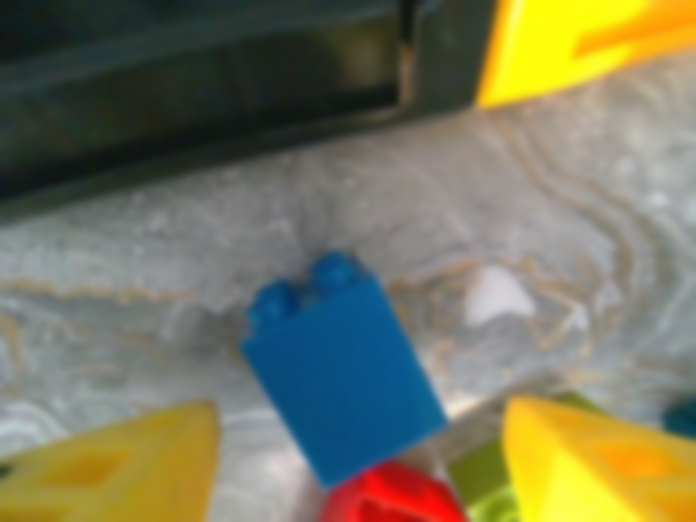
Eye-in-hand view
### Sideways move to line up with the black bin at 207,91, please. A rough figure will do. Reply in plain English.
In the left-right direction, the black bin at 207,91 is displaced from the claw by 3 cm to the left.

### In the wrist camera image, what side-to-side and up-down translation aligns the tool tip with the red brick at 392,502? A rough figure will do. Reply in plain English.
Relative to where the gripper currently aims, the red brick at 392,502 lies 1 cm to the right and 3 cm down.

